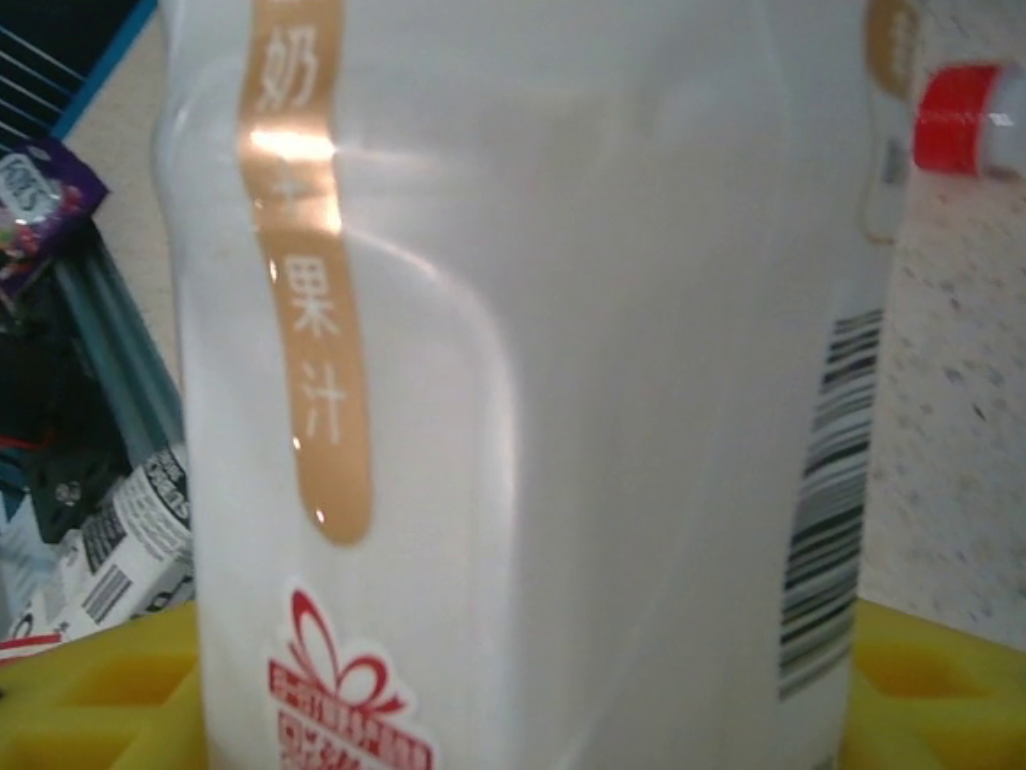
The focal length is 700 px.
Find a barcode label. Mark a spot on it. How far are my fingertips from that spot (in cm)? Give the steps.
Where the fingertips would meet: at (509, 609), depth: about 9.3 cm
Barcode label: at (821, 576), depth: about 5.8 cm
Ahead = object depth - fingertip depth = 5.8 - 9.3 = -3.5 cm
Right of the fingertips: about 2.6 cm
Down from the fingertips: about -1.6 cm
Straight-line distance = sqrt(ahead^2 + right^2 + down^2) = sqrt((-3.5)^2 + 2.6^2 + (-1.6)^2) = 4.6 cm
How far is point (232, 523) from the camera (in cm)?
6.1
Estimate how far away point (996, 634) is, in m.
0.17
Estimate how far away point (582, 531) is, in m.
0.05
